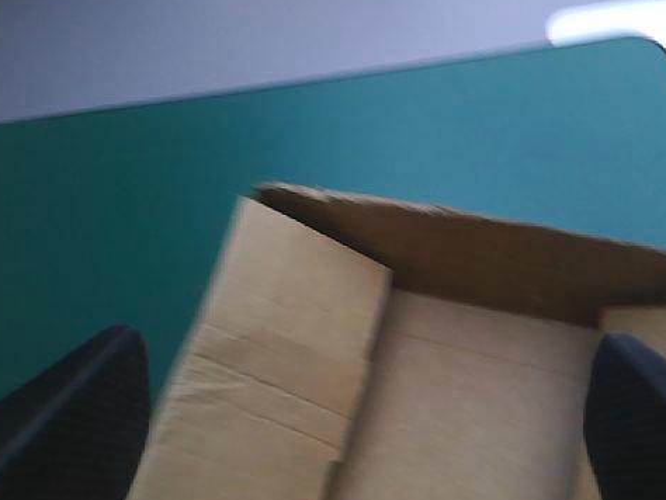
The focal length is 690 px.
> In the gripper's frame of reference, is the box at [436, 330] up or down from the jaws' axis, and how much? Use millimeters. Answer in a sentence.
The up/down move of the end effector in its own frame that lines it up with the box at [436, 330] is 168 millimeters down.
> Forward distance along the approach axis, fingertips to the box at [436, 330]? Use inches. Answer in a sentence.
Along the gripper's pointing direction, the box at [436, 330] lies ahead of the fingertips by 11.3 inches.
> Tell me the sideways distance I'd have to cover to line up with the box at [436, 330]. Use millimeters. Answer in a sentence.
Measured sideways from the fingers, the position of the box at [436, 330] is 47 millimeters to the right.
